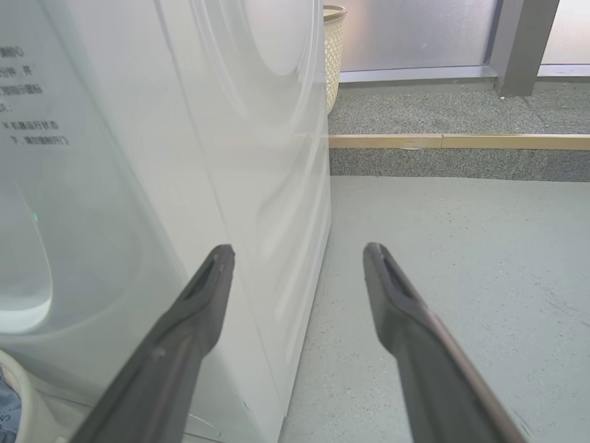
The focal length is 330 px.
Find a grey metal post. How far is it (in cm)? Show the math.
Pixel: (512, 64)
Edge pixels: (497, 19), (548, 34)
Size in pixels = √((548 − 497)² + (34 − 19)²) = 53 px
Actual size ≈ 13.0 cm
Depth = focal length × actual size / size in pixels = 330 × 13.0 / 53 = 80.9 cm
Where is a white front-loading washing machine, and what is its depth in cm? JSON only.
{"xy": [99, 139], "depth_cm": 12.5}
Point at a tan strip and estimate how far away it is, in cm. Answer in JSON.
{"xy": [420, 141], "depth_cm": 77.8}
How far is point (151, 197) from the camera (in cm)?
14.6
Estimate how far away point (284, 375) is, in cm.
40.0
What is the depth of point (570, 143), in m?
0.705
